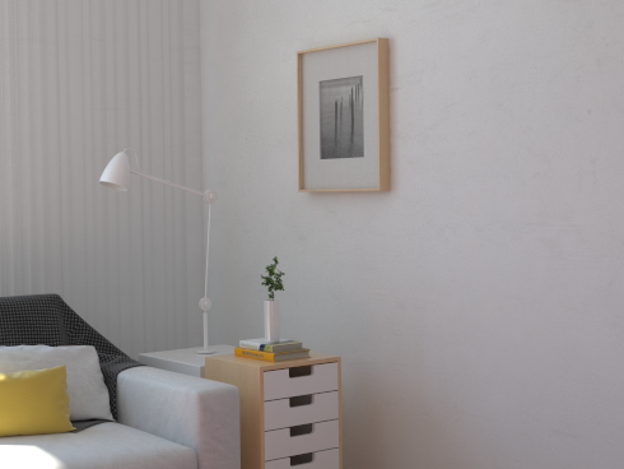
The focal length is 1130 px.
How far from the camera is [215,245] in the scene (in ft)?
15.5

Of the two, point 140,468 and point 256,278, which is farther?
point 256,278

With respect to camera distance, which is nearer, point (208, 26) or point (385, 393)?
point (385, 393)

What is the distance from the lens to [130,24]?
4466 millimetres

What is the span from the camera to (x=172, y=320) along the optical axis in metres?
4.60

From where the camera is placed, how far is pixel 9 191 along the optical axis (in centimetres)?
412

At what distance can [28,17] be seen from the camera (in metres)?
4.13

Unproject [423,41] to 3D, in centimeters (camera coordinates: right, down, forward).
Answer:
(37, -64, 382)

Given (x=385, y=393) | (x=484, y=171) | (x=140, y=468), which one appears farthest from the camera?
(x=385, y=393)

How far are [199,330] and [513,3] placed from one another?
6.58ft

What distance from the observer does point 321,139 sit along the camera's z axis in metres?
4.15

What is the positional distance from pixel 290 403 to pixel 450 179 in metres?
0.97

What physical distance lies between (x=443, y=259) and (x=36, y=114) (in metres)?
1.62

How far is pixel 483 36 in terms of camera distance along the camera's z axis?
11.9 ft

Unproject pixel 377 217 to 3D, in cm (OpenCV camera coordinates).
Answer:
(23, -6, 401)

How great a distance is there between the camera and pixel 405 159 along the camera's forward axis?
390cm

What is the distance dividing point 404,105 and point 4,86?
147 cm

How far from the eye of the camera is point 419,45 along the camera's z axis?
3.83m

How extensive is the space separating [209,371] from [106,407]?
37 cm

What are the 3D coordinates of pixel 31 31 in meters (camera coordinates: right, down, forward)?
(-1.05, -0.76, 4.15)

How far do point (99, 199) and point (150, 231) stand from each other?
26cm

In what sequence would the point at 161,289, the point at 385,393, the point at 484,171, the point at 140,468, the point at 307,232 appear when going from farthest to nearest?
the point at 161,289, the point at 307,232, the point at 385,393, the point at 484,171, the point at 140,468

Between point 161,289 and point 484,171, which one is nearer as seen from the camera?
point 484,171
